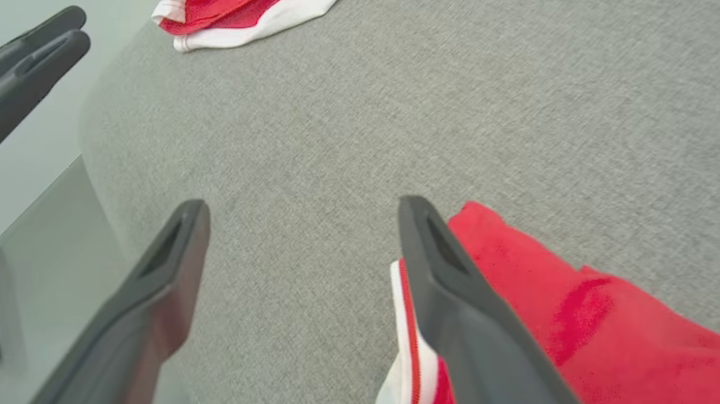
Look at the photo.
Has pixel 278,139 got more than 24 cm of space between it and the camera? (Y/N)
Y

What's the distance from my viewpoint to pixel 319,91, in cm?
31.3 cm

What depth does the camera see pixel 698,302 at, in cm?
19.0 cm

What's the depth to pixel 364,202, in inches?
10.4 in

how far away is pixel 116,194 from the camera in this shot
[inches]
15.0 in

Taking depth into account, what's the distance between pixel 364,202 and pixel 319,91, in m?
0.092 m

